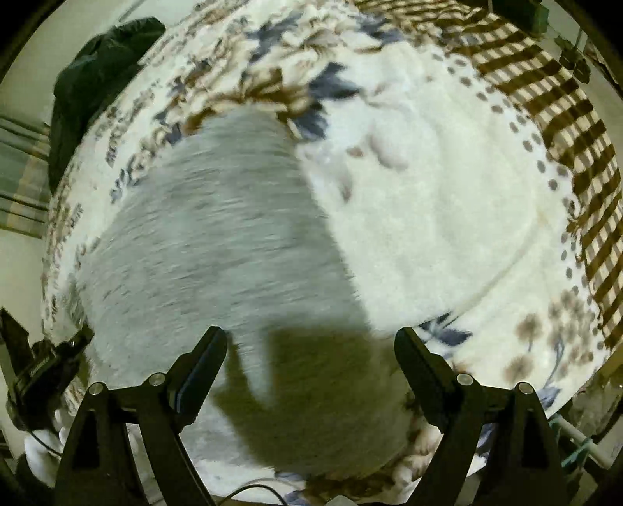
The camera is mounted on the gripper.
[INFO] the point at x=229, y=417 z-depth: 0.115 m
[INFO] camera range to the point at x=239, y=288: 0.125 m
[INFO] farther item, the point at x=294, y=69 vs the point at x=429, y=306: The point at x=294, y=69
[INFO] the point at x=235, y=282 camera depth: 0.125 m
